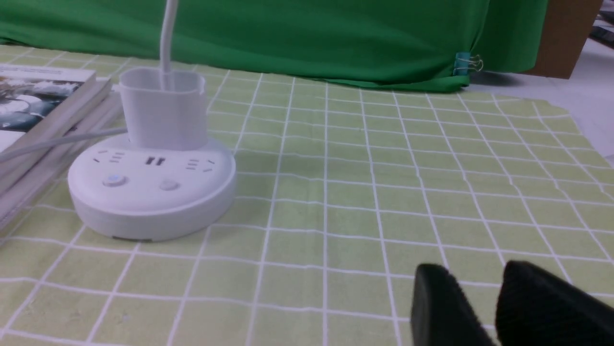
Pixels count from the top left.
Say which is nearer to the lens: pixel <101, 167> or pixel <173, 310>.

pixel <173, 310>

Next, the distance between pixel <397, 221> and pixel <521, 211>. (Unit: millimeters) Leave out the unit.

133

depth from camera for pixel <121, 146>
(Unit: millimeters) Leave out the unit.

386

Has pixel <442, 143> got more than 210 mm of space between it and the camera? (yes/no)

yes

